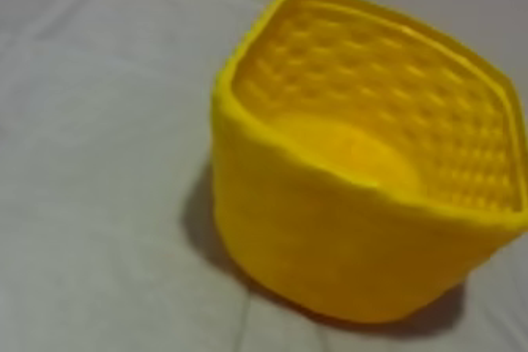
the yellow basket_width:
158 mm
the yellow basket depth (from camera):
262 mm
